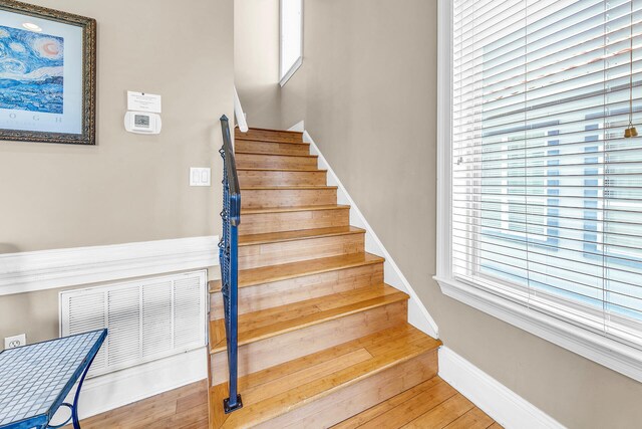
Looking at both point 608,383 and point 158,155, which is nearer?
point 608,383

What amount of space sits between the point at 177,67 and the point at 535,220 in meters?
2.01

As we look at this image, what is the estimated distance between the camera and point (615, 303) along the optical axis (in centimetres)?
101

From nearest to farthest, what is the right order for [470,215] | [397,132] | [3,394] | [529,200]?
[3,394] → [529,200] → [470,215] → [397,132]

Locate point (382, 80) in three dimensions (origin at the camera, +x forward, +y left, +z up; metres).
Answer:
(2.16, -0.47, 1.02)

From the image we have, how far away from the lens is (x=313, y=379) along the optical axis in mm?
1396

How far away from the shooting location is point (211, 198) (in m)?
1.75

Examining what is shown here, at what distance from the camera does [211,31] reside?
1.69 metres

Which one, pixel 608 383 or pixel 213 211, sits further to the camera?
pixel 213 211

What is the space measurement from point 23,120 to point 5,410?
1206 mm

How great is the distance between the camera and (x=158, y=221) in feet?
5.29

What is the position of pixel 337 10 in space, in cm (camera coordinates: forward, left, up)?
(279, -16, 201)

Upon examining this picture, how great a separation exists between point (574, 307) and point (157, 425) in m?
1.98

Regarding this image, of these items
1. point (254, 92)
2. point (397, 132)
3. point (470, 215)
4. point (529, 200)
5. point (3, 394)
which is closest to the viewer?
point (3, 394)

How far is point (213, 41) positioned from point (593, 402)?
8.26 feet

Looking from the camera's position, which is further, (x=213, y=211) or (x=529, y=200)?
(x=213, y=211)

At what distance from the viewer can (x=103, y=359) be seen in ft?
4.92

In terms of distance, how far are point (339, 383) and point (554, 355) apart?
940 millimetres

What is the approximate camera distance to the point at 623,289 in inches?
39.5

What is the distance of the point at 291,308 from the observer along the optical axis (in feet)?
5.73

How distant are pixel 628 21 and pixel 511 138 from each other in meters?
0.50

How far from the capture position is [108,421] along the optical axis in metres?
1.44

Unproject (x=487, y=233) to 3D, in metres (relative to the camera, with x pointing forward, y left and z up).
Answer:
(1.46, -0.86, -0.10)
